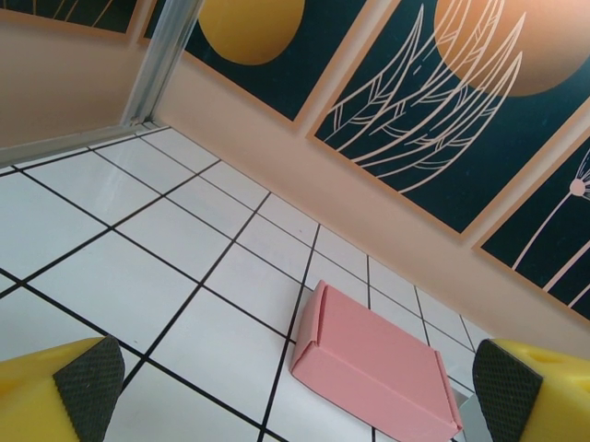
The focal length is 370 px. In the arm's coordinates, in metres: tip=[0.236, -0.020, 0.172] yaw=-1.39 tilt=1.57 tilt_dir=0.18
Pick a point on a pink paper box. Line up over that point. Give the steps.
Pink paper box: pixel (373, 368)
Spot straight below the gripper: below the image
Gap right in the image ≈ 0.154 m
Gap up in the image ≈ 0.159 m
Image right, in the arm's axes = (cos(yaw), sin(yaw)) = (cos(-1.39), sin(-1.39)) = (0.180, -0.984)
Image up, in the arm's axes = (-sin(yaw), cos(yaw)) = (0.984, 0.180)
Move = gap right * image right + gap up * image up = 0.154 * (0.180, -0.984) + 0.159 * (0.984, 0.180) = (0.184, -0.123) m
Goal = tip + move = (0.236, -0.020) + (0.184, -0.123) = (0.420, -0.143) m
Length of the move = sqrt(0.184^2 + (-0.123)^2) = 0.221 m
Already lined up (within 0.02 m)? 0.221 >= 0.02, so no
